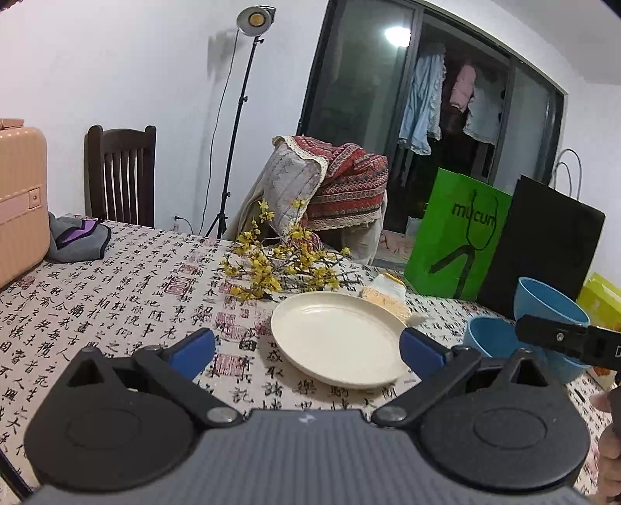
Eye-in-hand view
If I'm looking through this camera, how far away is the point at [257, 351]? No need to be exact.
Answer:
34 cm
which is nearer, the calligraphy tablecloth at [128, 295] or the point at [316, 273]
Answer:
the calligraphy tablecloth at [128, 295]
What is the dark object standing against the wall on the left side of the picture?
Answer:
It is a dark wooden chair with a slatted back.
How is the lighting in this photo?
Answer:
Bright and fairly even.
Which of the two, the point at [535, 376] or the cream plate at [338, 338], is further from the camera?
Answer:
the cream plate at [338, 338]
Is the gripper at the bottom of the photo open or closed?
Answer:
The gripper is open, with a wide gap between its two jaws.
